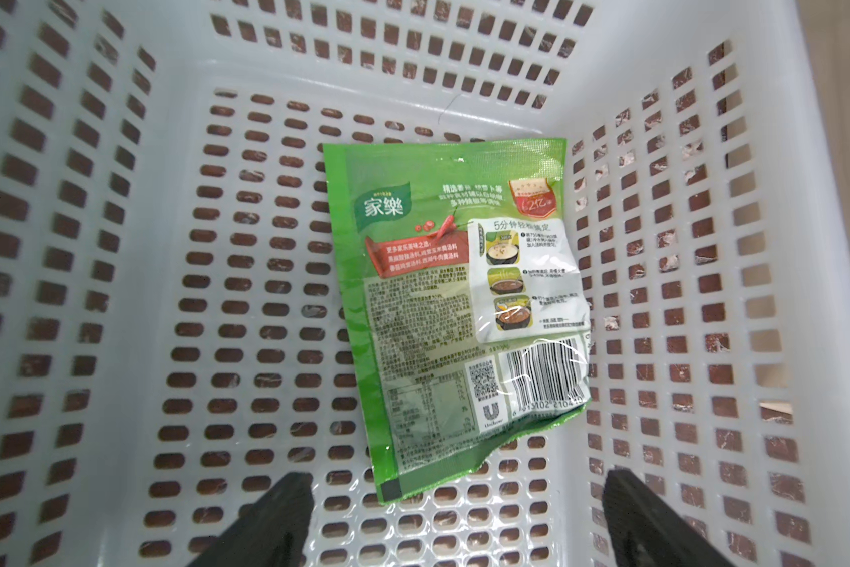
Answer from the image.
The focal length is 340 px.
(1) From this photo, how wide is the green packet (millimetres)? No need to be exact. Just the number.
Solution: 111
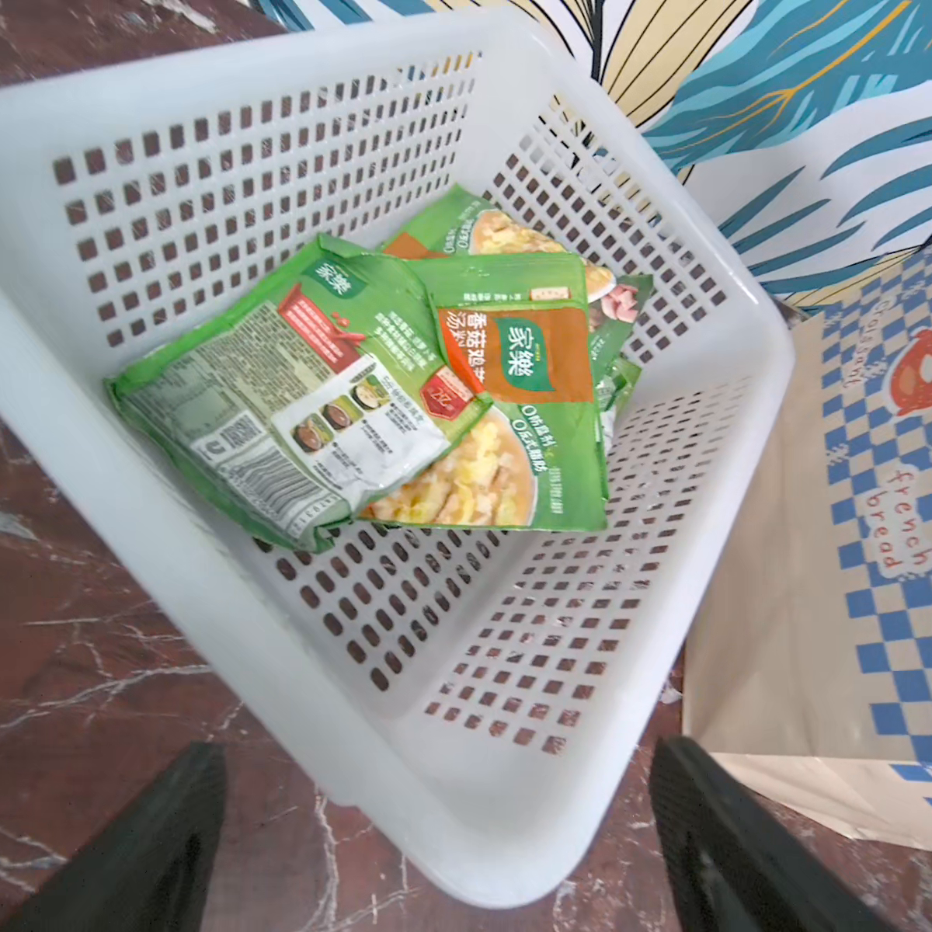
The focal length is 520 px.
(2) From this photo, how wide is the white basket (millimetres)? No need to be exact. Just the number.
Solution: 264
